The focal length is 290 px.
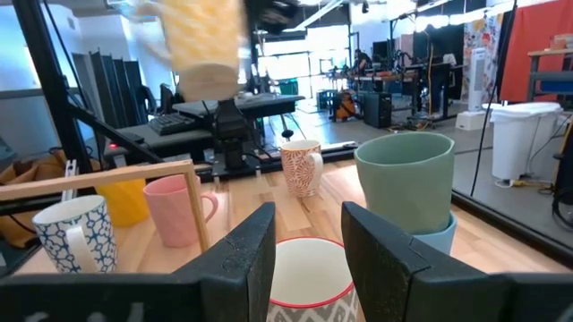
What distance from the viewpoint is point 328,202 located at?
0.564 metres

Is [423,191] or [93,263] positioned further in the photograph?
[93,263]

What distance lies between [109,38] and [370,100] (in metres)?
4.114

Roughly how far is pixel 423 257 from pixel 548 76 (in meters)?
4.719

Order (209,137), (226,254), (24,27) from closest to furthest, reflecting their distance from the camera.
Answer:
1. (226,254)
2. (24,27)
3. (209,137)

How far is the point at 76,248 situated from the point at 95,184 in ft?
0.388

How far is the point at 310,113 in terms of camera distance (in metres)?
5.568

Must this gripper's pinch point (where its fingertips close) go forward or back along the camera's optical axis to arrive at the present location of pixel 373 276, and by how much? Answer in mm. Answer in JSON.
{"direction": "back", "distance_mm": 30}

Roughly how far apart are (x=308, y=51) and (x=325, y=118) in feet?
4.065

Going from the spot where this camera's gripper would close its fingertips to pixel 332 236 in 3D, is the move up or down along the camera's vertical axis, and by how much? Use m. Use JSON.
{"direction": "down", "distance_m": 0.096}

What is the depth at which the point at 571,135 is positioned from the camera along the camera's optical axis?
182.9cm

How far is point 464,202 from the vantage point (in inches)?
19.13

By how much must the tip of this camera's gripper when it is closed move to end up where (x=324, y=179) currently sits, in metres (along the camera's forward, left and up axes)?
(0.577, -0.082, -0.020)

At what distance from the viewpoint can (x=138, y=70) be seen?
4.608m

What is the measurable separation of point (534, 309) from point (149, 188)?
19.83 inches

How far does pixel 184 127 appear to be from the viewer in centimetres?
110.5

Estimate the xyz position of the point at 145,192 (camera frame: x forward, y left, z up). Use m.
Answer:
(0.441, 0.212, -0.046)

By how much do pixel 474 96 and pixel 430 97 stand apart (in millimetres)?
591

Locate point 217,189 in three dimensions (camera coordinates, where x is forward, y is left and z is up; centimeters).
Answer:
(69.2, 16.1, -6.3)

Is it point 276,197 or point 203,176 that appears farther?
point 203,176

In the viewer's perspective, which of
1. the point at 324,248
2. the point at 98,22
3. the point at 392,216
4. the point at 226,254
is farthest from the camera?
the point at 98,22

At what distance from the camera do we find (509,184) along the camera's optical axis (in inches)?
95.41

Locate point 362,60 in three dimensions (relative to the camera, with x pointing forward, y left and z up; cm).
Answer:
(513.7, -136.3, 181.0)

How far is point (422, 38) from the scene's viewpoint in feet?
14.003

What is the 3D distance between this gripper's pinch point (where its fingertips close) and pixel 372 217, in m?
0.025

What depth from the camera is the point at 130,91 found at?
458.6cm

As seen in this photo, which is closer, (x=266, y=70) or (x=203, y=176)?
(x=203, y=176)
